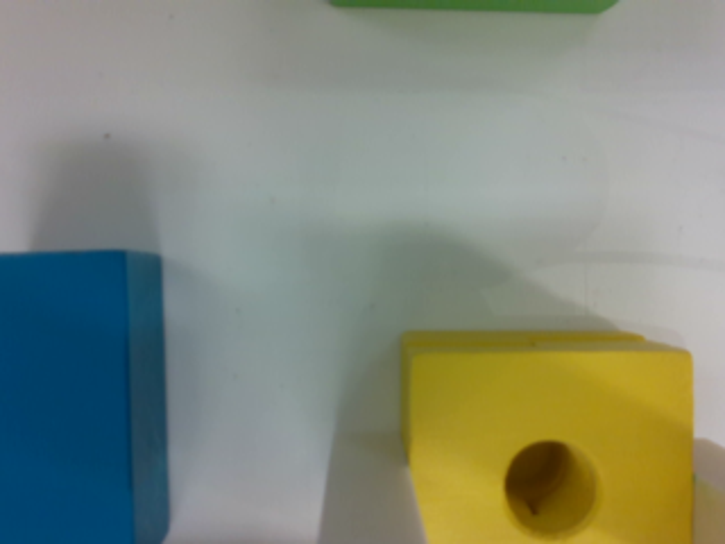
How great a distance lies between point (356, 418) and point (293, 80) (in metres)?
0.074

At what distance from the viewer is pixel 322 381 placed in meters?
0.150

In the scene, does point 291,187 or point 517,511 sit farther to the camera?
point 291,187

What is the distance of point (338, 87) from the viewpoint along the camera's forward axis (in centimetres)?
14.8

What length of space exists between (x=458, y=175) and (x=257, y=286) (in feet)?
0.162

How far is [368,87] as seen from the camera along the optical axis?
0.149 metres

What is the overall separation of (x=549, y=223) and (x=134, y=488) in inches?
3.83

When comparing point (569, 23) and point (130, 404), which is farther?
point (569, 23)

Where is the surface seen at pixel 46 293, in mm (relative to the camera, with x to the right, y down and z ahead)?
(-54, 4, 119)

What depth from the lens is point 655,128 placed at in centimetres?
15.0

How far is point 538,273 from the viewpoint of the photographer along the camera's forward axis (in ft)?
0.494

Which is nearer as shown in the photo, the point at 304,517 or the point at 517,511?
the point at 517,511

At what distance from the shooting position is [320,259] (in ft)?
0.489

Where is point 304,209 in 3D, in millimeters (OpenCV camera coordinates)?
(-13, -13, 149)

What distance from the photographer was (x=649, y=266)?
0.151m

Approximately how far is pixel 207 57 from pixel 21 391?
0.076 metres

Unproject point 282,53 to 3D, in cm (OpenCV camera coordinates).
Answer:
(-1.7, -4.6, 14.8)

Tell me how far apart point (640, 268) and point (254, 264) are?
0.273ft

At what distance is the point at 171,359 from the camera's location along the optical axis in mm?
148

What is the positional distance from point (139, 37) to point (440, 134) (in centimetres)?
6.7

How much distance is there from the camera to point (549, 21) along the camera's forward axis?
14.9 centimetres
